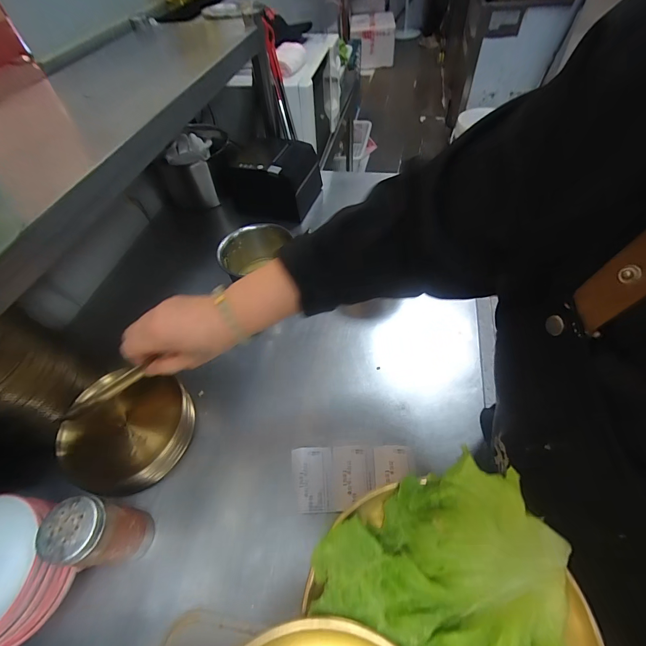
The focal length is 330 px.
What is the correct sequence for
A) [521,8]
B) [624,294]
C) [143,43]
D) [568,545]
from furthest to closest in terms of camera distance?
[521,8] > [143,43] > [568,545] > [624,294]

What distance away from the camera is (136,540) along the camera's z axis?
37.5 centimetres

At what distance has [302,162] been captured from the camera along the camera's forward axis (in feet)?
2.455

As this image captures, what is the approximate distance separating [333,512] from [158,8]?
120.5 centimetres

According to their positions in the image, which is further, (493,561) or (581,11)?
(581,11)

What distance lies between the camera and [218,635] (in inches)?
13.85

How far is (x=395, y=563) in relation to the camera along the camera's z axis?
0.209 m

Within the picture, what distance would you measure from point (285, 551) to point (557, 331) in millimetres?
376

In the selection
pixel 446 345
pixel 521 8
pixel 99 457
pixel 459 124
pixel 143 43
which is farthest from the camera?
pixel 459 124

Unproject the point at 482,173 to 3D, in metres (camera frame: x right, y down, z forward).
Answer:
(0.115, -0.109, 0.239)

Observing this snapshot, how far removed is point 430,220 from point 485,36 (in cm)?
203.7

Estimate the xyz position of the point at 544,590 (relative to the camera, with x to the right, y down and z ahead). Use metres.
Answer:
(0.132, 0.159, 0.196)

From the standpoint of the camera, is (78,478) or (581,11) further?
(581,11)

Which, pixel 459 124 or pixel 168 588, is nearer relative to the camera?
pixel 168 588

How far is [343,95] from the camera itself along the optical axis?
129.4 cm

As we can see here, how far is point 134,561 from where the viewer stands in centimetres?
39.7

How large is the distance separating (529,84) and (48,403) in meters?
2.347

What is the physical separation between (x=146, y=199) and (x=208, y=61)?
0.374 meters

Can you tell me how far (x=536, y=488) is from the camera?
0.214 m

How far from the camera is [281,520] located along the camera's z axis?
410mm

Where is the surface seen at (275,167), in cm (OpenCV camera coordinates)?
(-9.9, -32.4, 68.7)

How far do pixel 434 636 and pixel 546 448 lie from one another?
0.130m

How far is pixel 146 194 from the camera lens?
775 millimetres
